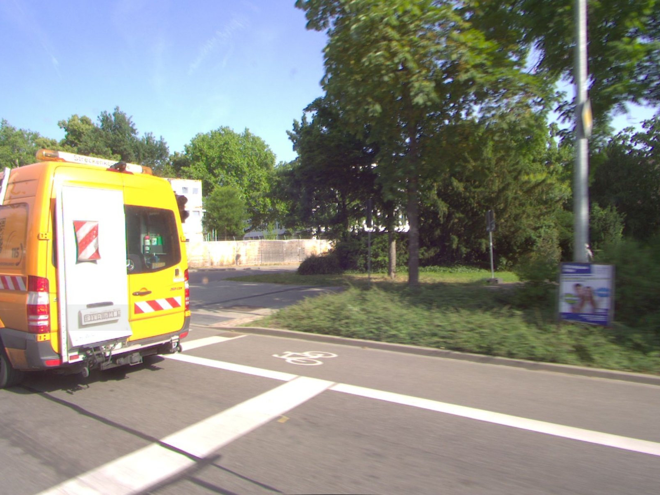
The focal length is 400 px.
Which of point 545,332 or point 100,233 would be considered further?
point 545,332

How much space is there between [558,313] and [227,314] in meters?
7.37

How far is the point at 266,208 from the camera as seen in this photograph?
6156 centimetres

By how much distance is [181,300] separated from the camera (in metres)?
5.33

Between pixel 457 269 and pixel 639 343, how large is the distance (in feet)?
56.1

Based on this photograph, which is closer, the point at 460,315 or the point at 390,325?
the point at 390,325

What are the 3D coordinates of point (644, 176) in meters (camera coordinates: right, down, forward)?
(26.59, -5.73, 34.39)

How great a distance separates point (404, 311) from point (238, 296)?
787cm

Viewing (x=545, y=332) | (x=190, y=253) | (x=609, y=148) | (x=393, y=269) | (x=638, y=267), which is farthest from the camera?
(x=393, y=269)

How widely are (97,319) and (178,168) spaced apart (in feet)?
226

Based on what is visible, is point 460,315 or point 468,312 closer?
point 468,312

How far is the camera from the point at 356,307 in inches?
303

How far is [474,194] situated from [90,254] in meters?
21.3

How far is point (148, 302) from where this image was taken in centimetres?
495

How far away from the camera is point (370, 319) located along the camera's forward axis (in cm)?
728

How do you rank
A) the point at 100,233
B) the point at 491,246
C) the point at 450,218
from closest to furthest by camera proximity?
the point at 100,233 < the point at 491,246 < the point at 450,218

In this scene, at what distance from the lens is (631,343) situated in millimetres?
5487

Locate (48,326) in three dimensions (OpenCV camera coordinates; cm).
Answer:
(-286, 78, 410)

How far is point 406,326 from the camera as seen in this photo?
6.85 meters

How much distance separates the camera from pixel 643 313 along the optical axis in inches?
277

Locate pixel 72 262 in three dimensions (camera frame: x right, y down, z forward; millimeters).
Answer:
(-2618, 149, 4109)

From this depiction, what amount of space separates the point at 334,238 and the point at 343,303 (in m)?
18.3

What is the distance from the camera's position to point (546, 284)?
27.4 ft
